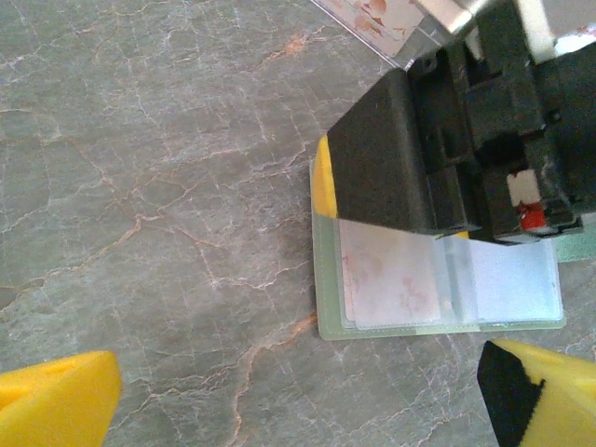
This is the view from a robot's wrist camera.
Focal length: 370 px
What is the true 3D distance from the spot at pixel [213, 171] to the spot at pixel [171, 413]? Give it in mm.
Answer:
They're about 129 mm apart.
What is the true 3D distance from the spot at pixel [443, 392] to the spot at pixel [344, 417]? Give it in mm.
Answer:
They're about 60 mm apart.
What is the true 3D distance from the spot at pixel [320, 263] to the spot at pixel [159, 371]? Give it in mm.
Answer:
They're about 102 mm apart.
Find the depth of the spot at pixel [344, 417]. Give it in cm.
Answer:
19.3 cm, roughly.
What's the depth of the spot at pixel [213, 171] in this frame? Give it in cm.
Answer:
21.4 cm from the camera.
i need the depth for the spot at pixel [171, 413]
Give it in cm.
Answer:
It's roughly 17.8 cm from the lens.
